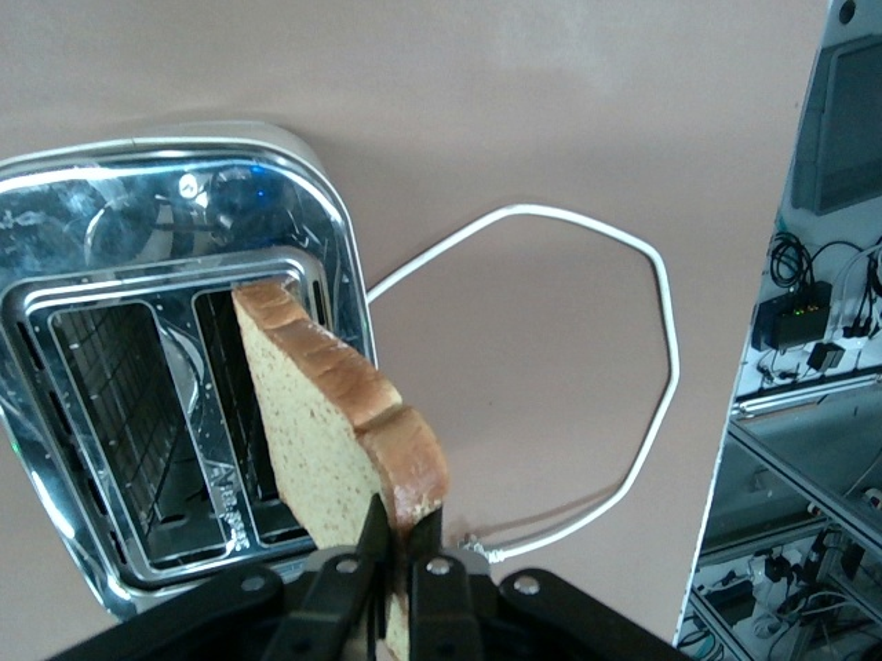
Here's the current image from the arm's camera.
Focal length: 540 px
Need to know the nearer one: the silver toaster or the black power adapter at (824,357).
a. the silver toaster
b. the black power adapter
a
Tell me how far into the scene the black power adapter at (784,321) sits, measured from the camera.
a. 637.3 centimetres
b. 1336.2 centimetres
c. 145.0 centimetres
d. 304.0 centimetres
c
